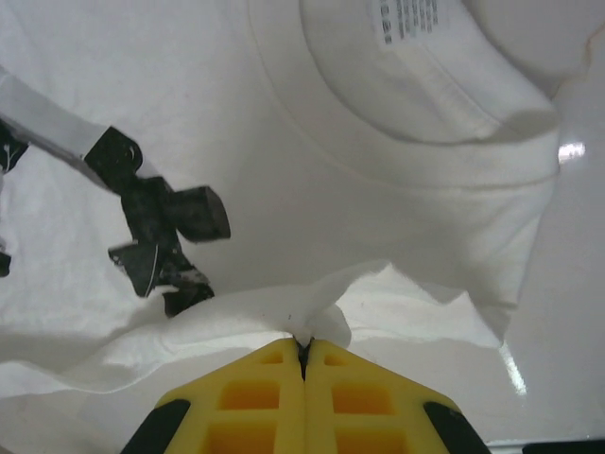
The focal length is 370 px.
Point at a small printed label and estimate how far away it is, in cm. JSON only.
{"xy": [402, 21], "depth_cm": 14.8}
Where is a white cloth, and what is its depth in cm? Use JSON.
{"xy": [381, 177], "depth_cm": 18.9}
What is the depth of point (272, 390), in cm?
7.0
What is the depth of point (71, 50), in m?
0.183
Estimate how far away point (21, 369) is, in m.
0.389
